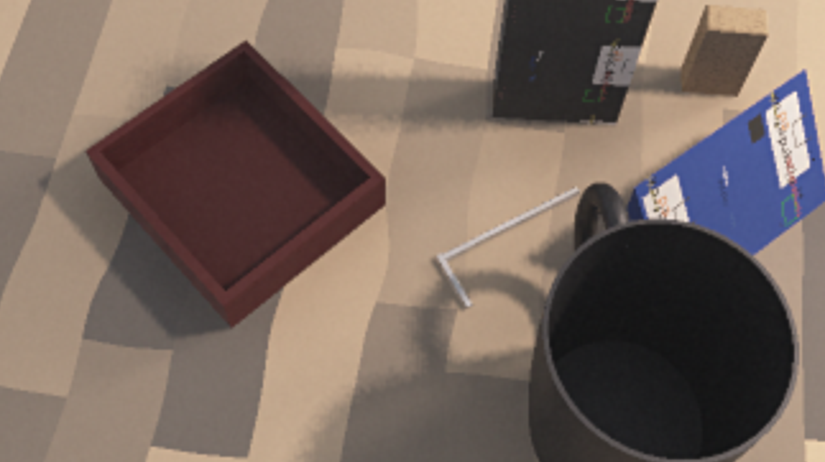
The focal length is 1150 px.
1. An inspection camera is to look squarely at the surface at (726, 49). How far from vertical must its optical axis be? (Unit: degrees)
90 degrees
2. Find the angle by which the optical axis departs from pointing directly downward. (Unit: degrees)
25 degrees
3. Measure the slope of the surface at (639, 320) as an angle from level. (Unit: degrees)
84 degrees
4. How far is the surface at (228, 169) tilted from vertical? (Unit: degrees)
90 degrees
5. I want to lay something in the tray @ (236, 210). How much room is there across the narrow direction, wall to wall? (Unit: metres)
0.081 m
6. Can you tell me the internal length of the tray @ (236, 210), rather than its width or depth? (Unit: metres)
0.090 m
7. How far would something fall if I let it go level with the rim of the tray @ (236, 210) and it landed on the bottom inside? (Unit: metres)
0.023 m
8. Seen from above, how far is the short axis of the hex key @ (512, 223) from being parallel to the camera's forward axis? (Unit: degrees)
29 degrees
